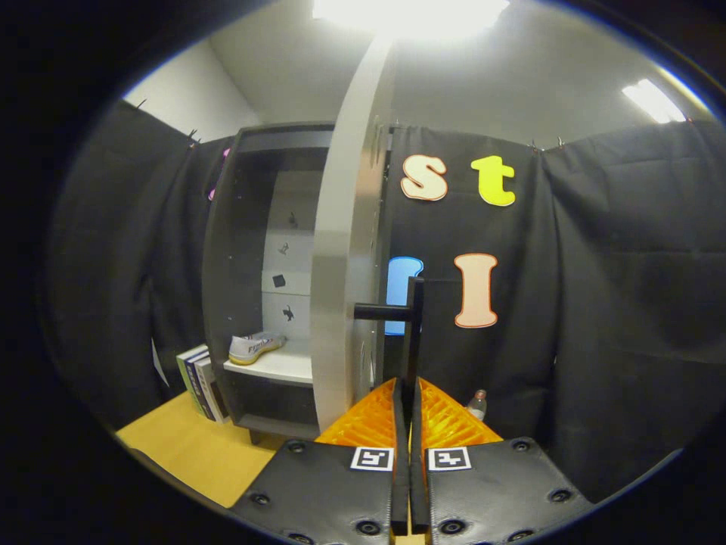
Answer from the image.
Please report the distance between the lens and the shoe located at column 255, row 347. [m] ~0.549 meters.
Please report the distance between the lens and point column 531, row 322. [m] ~0.779 meters.
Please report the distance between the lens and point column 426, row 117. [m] ~1.038 meters.
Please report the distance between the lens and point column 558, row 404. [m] ~0.547 meters.
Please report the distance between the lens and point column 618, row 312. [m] ~0.454 meters.
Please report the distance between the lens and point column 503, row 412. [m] ~0.782 meters.
